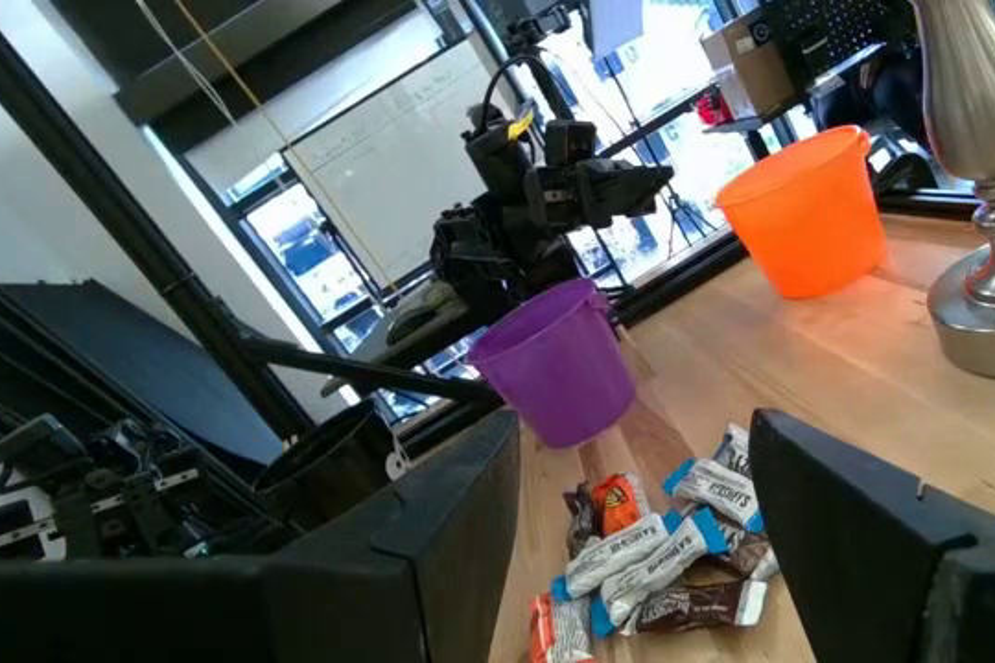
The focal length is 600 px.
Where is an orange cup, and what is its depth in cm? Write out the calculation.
Pixel: (795, 203)
Edge pixels: (752, 256), (868, 182)
Size in the image = √((868 − 752)² + (256 − 182)²) = 138 px
Actual size ≈ 12.1 cm
Distance from the camera = focal length × actual size ÷ size in the image = 600 × 12.1 ÷ 138 = 52.6 cm
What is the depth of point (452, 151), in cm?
328.2
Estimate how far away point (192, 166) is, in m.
3.270
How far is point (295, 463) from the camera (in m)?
0.644
